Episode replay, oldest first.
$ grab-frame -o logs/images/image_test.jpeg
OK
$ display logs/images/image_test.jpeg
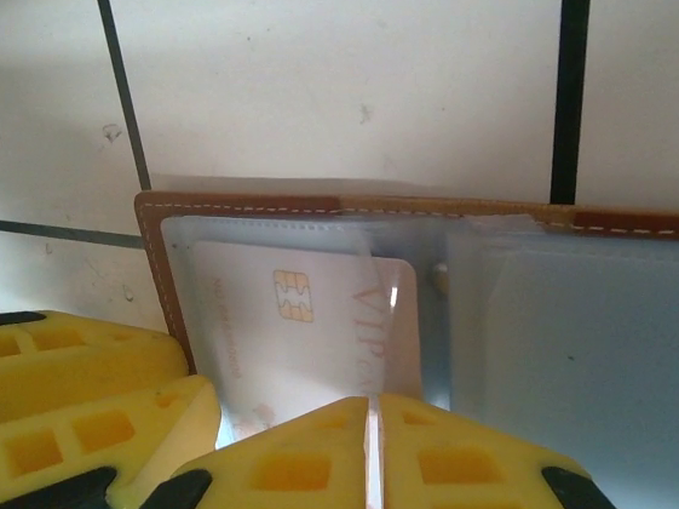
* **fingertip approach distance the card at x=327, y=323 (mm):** 11
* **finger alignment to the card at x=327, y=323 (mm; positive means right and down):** -9, -15
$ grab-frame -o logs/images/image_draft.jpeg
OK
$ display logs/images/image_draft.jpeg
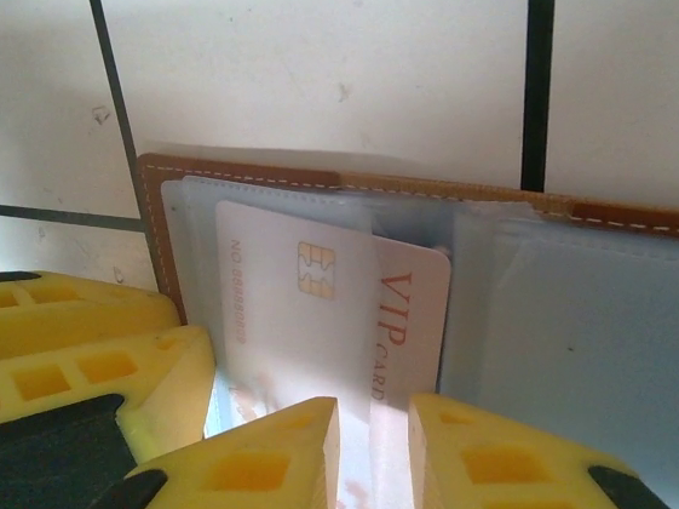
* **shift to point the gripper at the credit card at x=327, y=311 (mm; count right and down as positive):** -9, -17
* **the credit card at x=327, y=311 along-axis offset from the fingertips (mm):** 13
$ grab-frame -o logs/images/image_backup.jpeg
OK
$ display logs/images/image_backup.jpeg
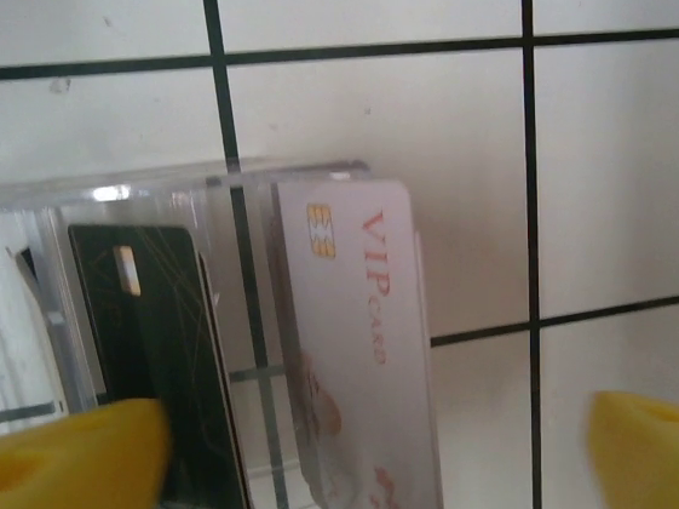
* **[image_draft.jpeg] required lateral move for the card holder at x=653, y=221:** right
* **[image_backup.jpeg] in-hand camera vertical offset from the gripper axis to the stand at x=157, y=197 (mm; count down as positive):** -21
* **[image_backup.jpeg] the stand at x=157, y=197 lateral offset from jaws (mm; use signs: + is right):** -64
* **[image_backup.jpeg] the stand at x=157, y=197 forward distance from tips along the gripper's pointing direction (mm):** 66
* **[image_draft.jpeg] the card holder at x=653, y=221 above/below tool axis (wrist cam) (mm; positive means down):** -42
